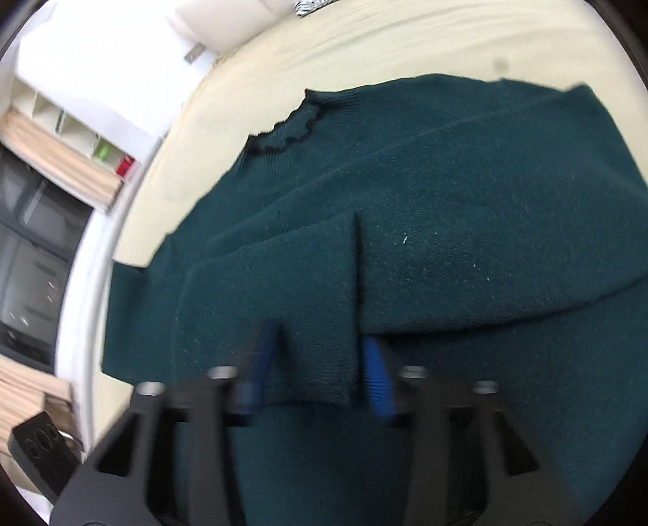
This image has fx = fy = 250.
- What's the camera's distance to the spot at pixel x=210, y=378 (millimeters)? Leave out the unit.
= 68
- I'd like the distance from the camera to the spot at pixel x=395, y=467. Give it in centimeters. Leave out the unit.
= 7.1
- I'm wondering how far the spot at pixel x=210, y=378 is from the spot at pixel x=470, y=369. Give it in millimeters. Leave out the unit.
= 92
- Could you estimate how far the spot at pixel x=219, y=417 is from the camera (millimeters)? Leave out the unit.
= 53
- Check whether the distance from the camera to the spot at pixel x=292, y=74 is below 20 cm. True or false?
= false
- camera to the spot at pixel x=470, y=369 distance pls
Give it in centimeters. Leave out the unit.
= 7.7
